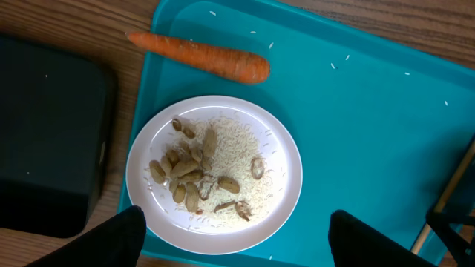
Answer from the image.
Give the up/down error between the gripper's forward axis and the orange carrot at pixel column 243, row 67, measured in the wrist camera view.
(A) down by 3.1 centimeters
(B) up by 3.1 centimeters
(B) up by 3.1 centimeters
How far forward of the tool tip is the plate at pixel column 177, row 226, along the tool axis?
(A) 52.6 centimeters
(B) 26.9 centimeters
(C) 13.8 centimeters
(C) 13.8 centimeters
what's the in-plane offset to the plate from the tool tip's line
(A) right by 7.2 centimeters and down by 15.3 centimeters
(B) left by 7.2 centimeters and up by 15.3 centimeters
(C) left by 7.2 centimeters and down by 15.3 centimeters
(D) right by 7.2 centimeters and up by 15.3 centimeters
(C) left by 7.2 centimeters and down by 15.3 centimeters
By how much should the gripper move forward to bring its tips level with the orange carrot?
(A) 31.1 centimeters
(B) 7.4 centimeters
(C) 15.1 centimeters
(C) 15.1 centimeters
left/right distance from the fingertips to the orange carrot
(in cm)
Right by 0.5 centimeters
